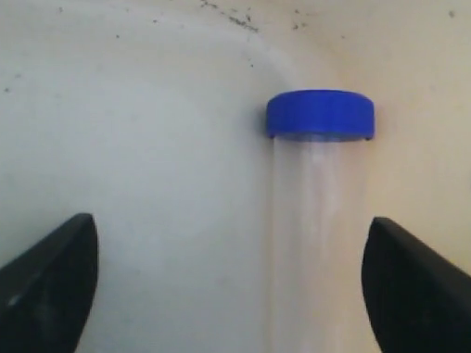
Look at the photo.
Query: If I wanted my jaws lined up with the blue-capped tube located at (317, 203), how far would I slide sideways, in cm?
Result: Right: 2.7 cm.
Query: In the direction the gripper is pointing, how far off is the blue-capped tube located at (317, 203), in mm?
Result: 28 mm.
